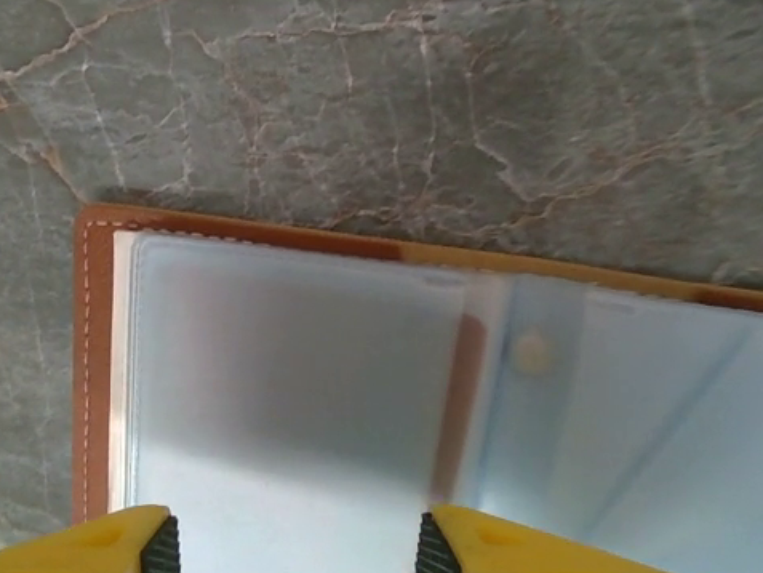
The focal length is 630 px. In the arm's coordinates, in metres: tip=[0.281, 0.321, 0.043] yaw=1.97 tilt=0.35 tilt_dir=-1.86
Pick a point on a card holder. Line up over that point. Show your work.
Card holder: at (306, 381)
Spot straight below the gripper: (329, 464)
Error right in the image ≈ -0.005 m
Error up in the image ≈ 0.015 m
Image right, in the arm's axes = (cos(yaw), sin(yaw)) = (cos(1.97), sin(1.97)) = (-0.389, 0.921)
Image up, in the arm's axes = (-sin(yaw), cos(yaw)) = (-0.921, -0.389)
Move = error right × image right + error up × image up = -0.005 × (-0.389, 0.921) + 0.015 × (-0.921, -0.389) = (-0.012, -0.010) m
Goal = tip + move = (0.281, 0.321) + (-0.012, -0.010) = (0.269, 0.311) m
Distance to move = √((-0.012)² + (-0.010)²) = 0.016 m
Lined up to begin with (within 0.02 m)? 0.016 < 0.02, so yes
